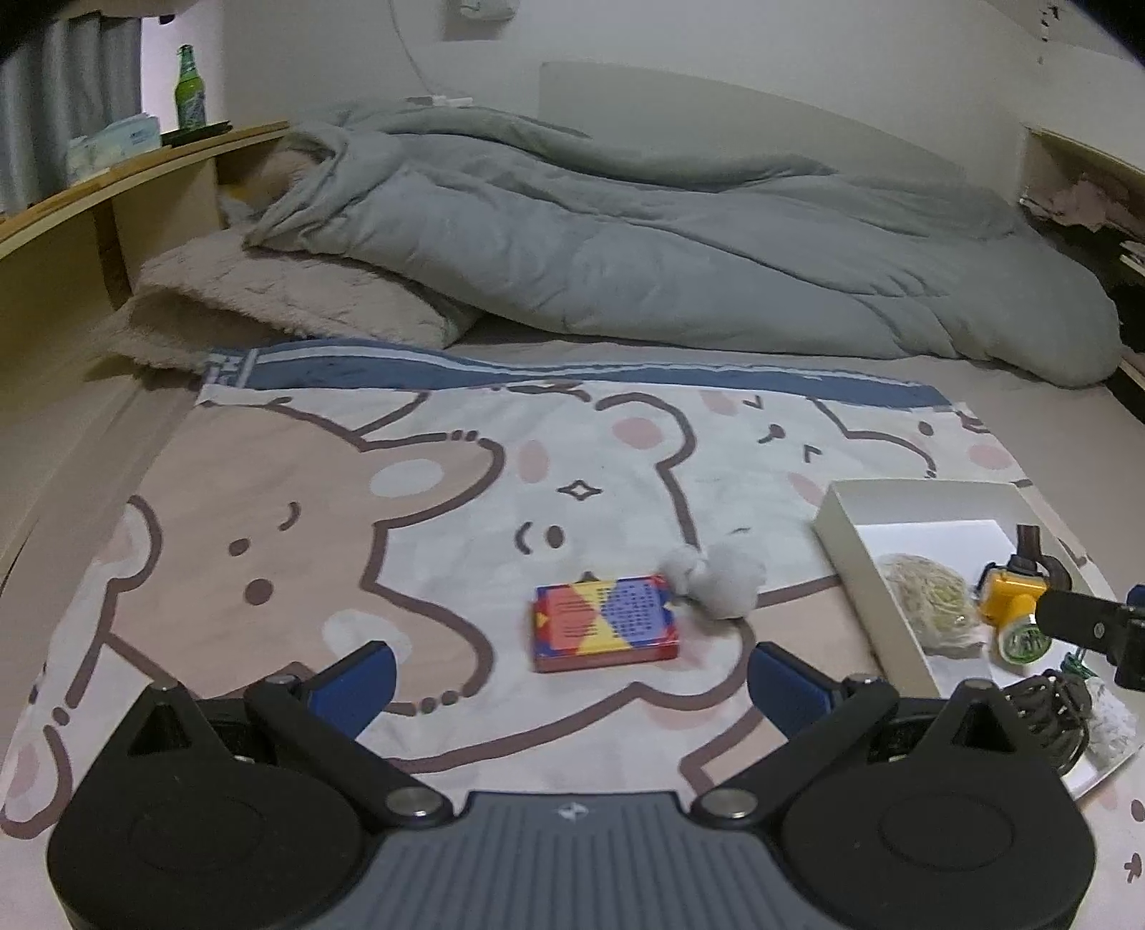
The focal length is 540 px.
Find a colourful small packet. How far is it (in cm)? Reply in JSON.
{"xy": [586, 624], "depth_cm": 34.5}
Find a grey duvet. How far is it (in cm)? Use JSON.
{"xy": [546, 227], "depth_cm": 63.9}
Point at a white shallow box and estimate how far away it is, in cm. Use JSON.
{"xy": [964, 524], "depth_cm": 45.5}
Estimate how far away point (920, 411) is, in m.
0.594
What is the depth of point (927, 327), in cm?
72.7
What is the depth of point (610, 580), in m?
0.373
